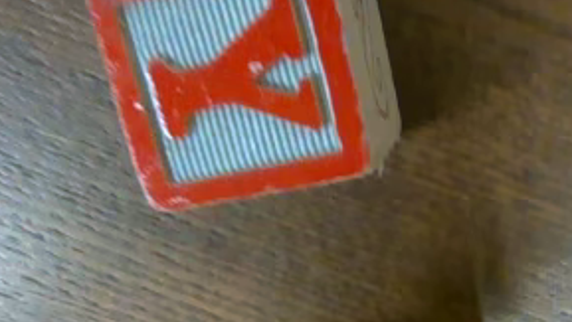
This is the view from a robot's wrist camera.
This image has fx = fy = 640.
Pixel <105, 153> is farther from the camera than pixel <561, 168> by 23 mm.
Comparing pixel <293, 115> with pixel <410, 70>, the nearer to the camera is pixel <293, 115>.
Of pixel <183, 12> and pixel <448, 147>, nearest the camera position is pixel <183, 12>.
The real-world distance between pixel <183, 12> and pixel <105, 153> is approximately 50 mm.
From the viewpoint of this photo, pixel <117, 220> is 123 mm away.
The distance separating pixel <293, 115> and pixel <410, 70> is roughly 33 mm.
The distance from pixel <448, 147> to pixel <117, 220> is 61 mm.
